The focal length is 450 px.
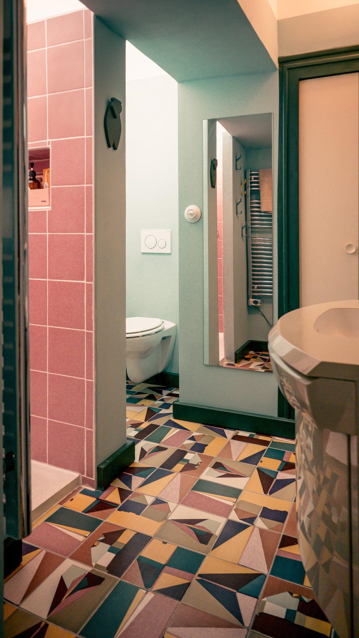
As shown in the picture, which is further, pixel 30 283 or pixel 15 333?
pixel 30 283

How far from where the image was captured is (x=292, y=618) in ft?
4.30

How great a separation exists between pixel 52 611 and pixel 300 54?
8.92ft

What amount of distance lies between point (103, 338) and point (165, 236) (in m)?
1.59

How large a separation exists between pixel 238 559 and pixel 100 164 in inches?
64.4

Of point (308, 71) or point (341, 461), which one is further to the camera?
point (308, 71)

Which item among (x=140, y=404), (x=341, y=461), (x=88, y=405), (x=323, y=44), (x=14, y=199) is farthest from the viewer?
(x=140, y=404)

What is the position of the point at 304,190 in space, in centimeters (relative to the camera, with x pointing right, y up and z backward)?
(69, 70, -246)

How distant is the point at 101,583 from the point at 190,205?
203 centimetres

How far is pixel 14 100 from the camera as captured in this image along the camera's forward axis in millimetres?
937

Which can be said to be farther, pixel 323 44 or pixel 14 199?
pixel 323 44

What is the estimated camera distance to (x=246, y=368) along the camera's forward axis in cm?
268

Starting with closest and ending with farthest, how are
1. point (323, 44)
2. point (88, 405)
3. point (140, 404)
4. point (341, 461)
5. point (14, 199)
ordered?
1. point (341, 461)
2. point (14, 199)
3. point (88, 405)
4. point (323, 44)
5. point (140, 404)

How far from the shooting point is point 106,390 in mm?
2047

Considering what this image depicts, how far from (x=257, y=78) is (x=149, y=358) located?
1915 mm

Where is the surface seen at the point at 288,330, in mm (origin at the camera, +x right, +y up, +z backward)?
(222, -24, -912)

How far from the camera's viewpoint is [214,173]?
2.66 metres

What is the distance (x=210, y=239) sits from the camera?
106 inches

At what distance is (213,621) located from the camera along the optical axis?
4.27 ft

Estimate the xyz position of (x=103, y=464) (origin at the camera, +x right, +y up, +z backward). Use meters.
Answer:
(-0.35, -0.66, -2.03)

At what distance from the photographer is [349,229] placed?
2.38 metres

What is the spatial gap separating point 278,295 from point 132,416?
121 cm

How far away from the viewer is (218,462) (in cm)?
228
